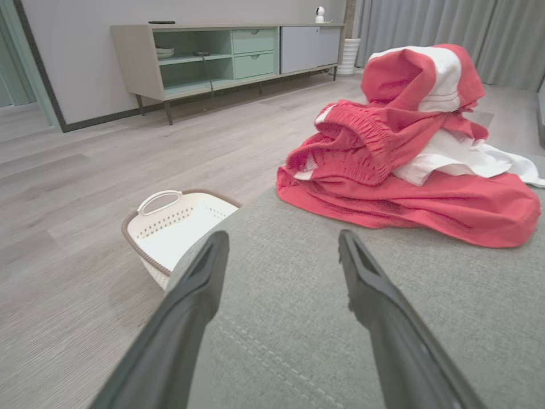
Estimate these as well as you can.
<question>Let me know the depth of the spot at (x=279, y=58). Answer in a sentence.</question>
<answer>The spot at (x=279, y=58) sits 2.13 m from the camera.</answer>
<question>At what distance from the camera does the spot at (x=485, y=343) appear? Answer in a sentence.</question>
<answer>By my estimate, the spot at (x=485, y=343) is 0.16 m from the camera.</answer>
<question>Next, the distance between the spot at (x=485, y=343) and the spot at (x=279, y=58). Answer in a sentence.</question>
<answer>From the spot at (x=485, y=343) to the spot at (x=279, y=58) it is 2.30 m.</answer>
